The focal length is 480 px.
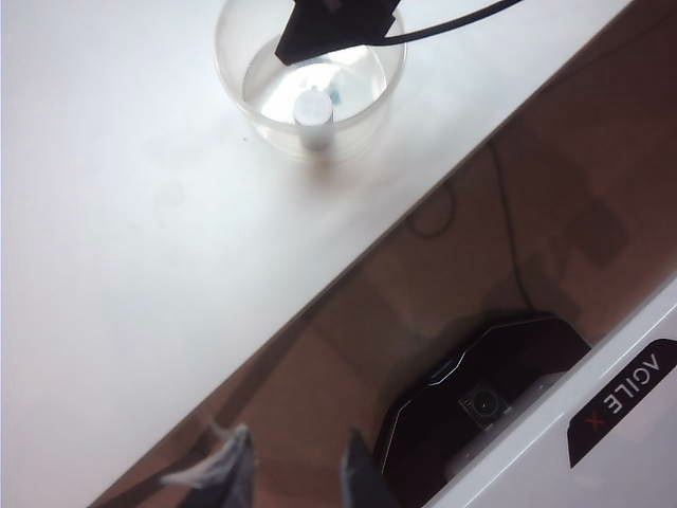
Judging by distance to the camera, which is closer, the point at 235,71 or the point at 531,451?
the point at 531,451

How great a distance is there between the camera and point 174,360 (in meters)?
0.40

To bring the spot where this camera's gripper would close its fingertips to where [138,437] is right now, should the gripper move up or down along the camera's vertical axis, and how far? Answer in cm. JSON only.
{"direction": "down", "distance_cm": 10.9}

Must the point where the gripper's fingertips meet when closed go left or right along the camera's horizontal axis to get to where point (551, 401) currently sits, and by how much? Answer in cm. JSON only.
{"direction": "right", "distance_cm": 18.2}

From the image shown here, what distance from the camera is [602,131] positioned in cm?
123.3

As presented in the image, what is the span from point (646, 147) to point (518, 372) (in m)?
0.71

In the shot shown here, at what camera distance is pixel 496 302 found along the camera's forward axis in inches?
45.11

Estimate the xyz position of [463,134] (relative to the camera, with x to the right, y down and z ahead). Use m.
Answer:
(0.108, -0.112, 0.448)

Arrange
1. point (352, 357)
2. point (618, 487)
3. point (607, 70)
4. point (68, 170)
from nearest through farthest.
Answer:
point (618, 487) → point (68, 170) → point (352, 357) → point (607, 70)

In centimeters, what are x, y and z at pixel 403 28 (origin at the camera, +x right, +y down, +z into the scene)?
(5.4, -21.8, 46.3)

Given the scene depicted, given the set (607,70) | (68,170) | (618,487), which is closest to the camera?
(618,487)

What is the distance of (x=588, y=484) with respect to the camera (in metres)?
0.39

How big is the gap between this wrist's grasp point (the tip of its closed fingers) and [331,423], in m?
1.05

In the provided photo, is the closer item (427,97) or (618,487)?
(618,487)

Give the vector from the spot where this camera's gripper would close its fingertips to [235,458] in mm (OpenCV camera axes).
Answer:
(-11, -2, -9)

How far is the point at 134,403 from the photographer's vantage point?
0.40 metres

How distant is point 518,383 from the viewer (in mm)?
953

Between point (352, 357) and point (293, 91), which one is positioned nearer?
point (293, 91)

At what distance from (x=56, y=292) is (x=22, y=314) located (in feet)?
0.11

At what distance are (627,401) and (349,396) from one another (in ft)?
2.49

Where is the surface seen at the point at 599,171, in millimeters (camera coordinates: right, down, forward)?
(632, -209, 1213)

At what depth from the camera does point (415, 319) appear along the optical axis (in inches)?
44.61

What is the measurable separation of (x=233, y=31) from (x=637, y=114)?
3.928 ft

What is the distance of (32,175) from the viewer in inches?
17.07

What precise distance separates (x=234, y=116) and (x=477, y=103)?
229mm

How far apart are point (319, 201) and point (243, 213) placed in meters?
0.07

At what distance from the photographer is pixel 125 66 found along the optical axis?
17.96 inches
